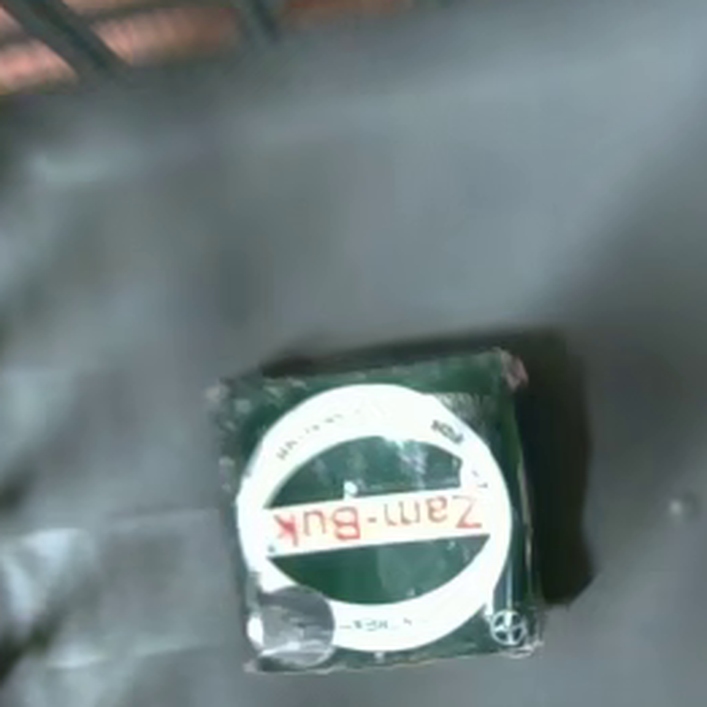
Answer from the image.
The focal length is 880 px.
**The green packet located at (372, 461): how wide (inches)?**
2.4 in

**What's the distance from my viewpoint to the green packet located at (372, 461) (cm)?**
17.8 cm

